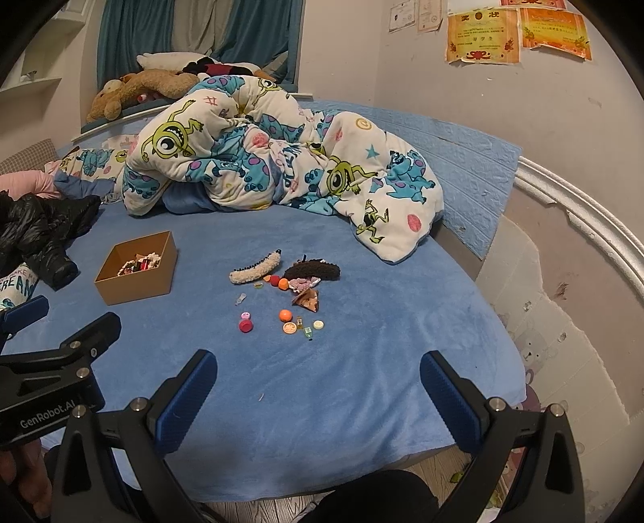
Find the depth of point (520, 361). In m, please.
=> 0.40 meters
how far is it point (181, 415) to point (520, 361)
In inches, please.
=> 24 inches
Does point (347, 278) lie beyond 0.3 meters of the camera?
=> yes
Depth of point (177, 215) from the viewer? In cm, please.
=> 84 centimeters
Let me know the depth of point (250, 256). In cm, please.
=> 63 centimeters
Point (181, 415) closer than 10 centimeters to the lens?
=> yes
